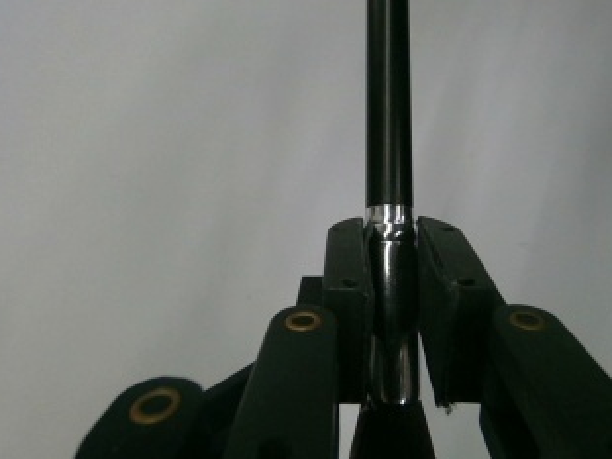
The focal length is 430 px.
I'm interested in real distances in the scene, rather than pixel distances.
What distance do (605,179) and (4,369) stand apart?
11.95 inches

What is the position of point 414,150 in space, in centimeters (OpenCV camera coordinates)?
(5.7, -4.1, 21.8)

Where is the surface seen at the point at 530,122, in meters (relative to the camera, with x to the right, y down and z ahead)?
(0.119, -0.057, 0.214)

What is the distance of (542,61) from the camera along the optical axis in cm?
22.4

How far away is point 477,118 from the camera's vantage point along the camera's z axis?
0.718ft

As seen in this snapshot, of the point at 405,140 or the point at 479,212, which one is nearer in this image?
the point at 405,140

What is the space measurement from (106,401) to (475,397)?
0.593 ft

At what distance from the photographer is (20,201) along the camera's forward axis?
23.9 centimetres

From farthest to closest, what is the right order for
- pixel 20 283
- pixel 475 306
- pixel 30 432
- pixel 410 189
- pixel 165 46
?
pixel 165 46 > pixel 20 283 > pixel 30 432 > pixel 410 189 > pixel 475 306

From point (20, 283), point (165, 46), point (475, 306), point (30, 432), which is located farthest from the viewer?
point (165, 46)

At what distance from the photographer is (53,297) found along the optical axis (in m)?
0.219

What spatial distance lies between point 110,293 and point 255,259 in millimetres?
72

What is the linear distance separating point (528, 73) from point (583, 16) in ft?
0.175

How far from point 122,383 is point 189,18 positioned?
0.683 feet

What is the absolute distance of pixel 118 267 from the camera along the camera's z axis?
8.65 inches

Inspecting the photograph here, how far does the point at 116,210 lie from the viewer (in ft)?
0.754

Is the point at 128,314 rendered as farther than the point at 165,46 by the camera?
No

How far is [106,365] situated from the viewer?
205 mm

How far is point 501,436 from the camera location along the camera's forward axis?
0.063 metres

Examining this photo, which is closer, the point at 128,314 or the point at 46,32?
the point at 128,314

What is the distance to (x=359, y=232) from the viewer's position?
0.089 meters

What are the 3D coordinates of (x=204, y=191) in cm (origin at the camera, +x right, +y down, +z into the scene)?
(-5.1, -2.0, 22.6)

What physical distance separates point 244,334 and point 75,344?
80 mm
